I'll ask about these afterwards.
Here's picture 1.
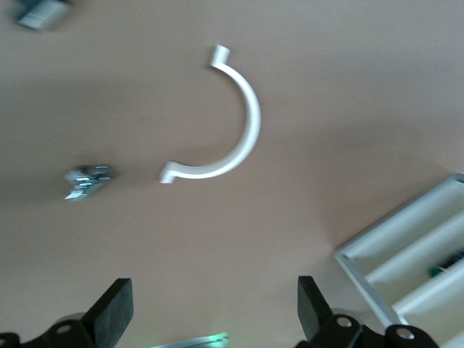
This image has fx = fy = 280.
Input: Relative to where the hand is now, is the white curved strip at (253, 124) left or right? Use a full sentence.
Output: With the gripper as reference, the white curved strip at (253, 124) sits to the right.
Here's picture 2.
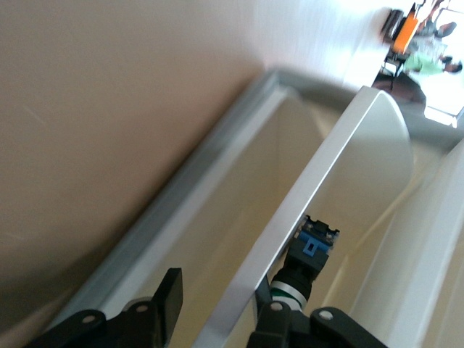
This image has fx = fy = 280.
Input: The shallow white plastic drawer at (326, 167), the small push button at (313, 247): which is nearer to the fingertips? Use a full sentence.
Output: Of the shallow white plastic drawer at (326, 167) and the small push button at (313, 247), the one the claw is nearest to is the small push button.
